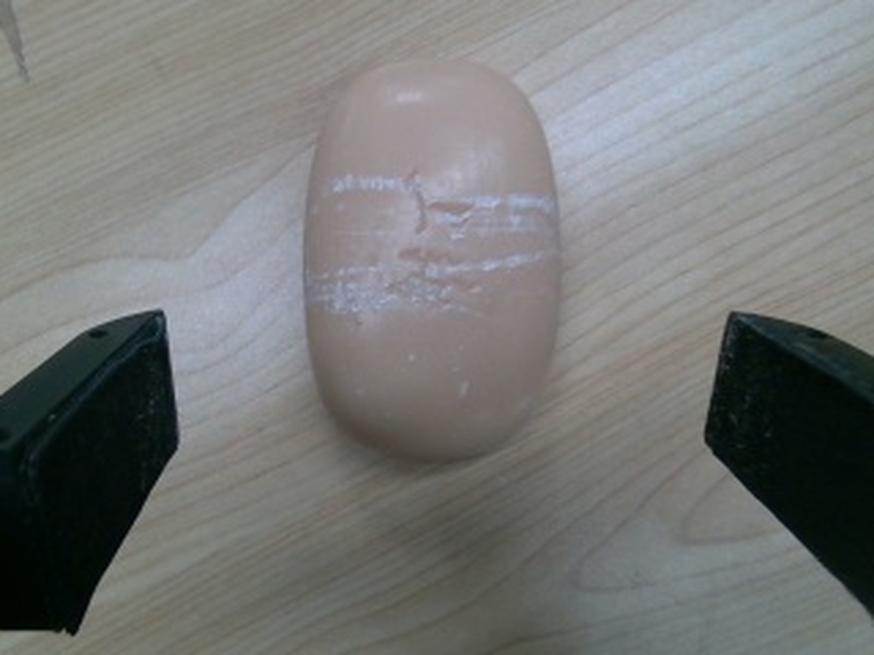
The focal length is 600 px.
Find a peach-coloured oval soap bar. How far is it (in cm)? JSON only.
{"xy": [430, 257], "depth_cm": 12.5}
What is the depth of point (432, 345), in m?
0.125
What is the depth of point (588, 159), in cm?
15.2
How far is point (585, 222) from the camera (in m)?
0.151
